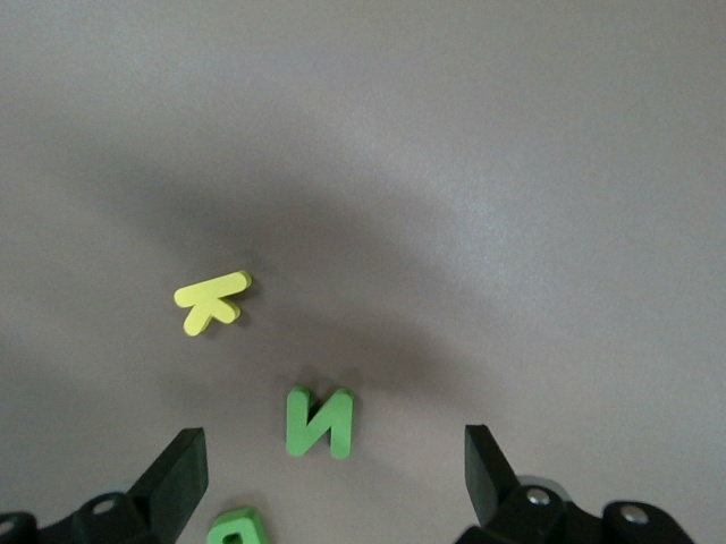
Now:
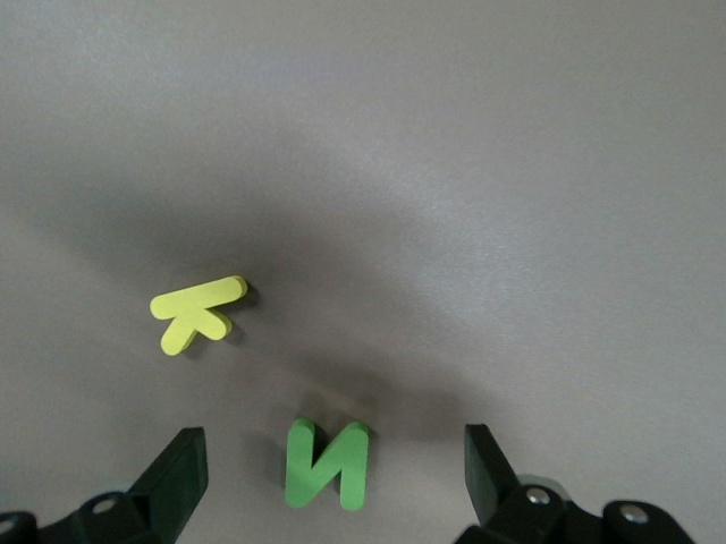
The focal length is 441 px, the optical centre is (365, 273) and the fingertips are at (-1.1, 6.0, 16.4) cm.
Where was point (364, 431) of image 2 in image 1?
[350, 397]
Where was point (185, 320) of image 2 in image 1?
[202, 307]
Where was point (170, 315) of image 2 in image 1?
[190, 304]
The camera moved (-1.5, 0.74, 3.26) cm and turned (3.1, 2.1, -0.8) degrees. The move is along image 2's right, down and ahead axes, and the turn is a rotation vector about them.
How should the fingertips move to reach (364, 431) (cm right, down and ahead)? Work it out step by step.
In image 1: (350, 397)
Lens distortion: small
Without the rotation = (350, 397) rotated by (-3.1, -2.1, 0.8) degrees = (331, 423)
Parallax in x = 331 − 364 = -33 px
Pixels from centre = 331 − 365 = -34 px
Depth = (focal length × move right − pixels from centre × move ahead) ÷ parallax = (441 × (-1.5) − (-34) × 3.26) ÷ (-33) = (-661.5 − (-110.84)) ÷ (-33) = -550.66 ÷ (-33) = 16.7 cm
Right of the camera = (x − centre x) × depth ÷ focal length = (364 − 365) × 16.7 ÷ 441 = 0.0 cm
Down from the camera = (y − centre y) × depth ÷ focal length = (431 − 273) × 16.7 ÷ 441 = 6.0 cm
From the fingertips = (right, down, depth) − fingertips = (0.0, 6.0, 16.7) − (-1.1, 6.0, 16.4) = (1.1, 0.0, 0.3) cm
Between the fingers? yes
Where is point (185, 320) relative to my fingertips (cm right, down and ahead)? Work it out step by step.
In image 1: (202, 307)
Lens distortion: small
Without the rotation = (202, 307) rotated by (-3.1, -2.1, 0.8) degrees = (182, 329)
Parallax in y = 329 − 320 = 9 px, too small to triangulate
Depth by eye ≈ 15.5 cm
Right of the camera = (x − centre x) × depth ÷ focal length = (185 − 365) × 15.5 ÷ 441 = -6.3 cm
Down from the camera = (y − centre y) × depth ÷ focal length = (320 − 273) × 15.5 ÷ 441 = 1.7 cm
From the fingertips = (right, down, depth) − fingertips = (-6.3, 1.7, 15.5) − (-1.1, 6.0, 16.4) = (-5.2, -4.3, -0.9) cm
Between the fingers? no
